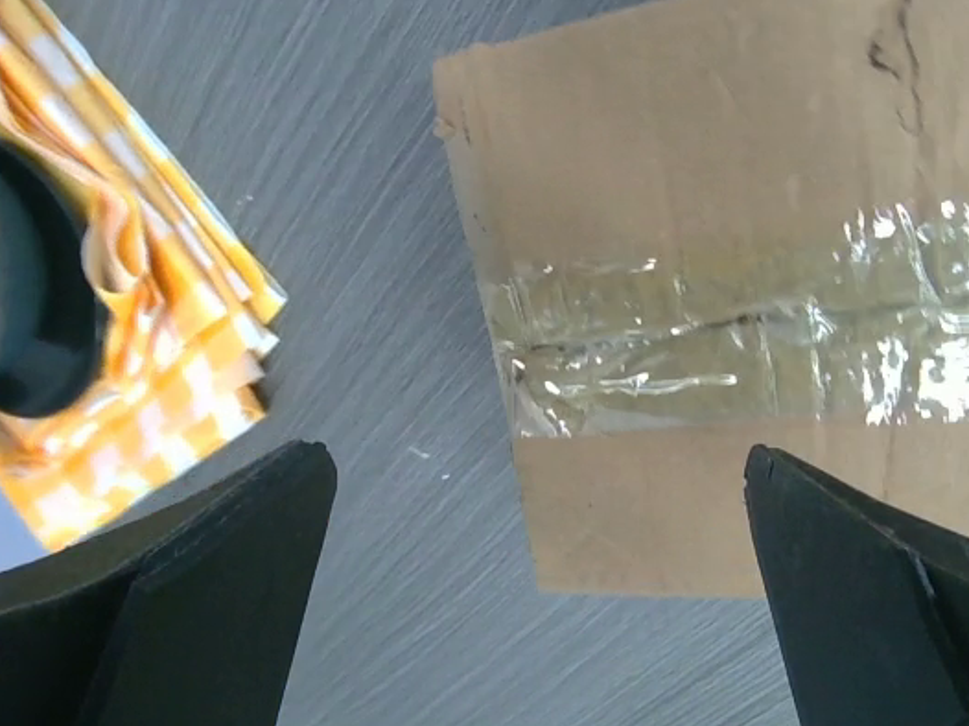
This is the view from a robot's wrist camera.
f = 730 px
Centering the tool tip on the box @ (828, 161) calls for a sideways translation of 0.068 m right.
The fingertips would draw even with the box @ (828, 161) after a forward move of 0.062 m.
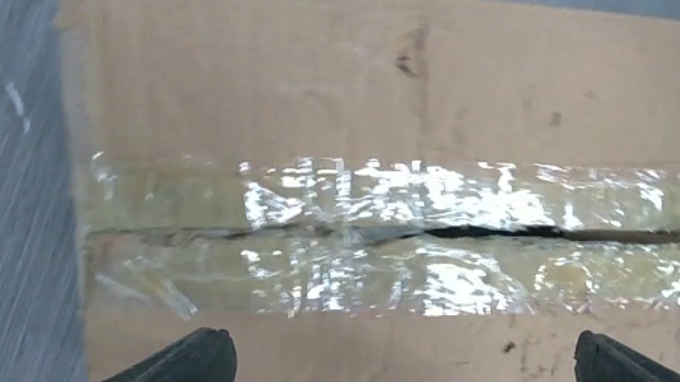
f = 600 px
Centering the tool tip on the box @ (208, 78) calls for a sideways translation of 0.063 m left.
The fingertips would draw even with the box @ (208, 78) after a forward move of 0.088 m.
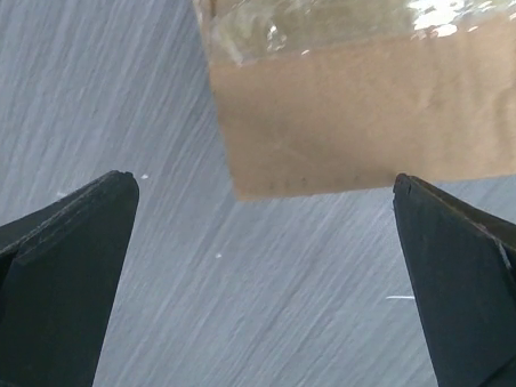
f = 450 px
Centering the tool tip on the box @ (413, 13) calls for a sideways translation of 0.049 m right.
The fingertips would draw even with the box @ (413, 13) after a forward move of 0.039 m.
